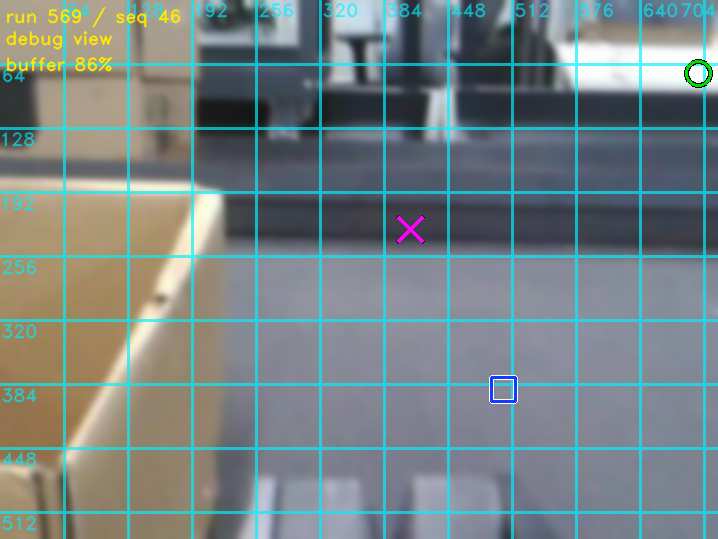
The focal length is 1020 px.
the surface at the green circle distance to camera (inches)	90.7
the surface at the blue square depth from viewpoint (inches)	29.4
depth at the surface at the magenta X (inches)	41.6
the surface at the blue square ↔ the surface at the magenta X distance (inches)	13.4
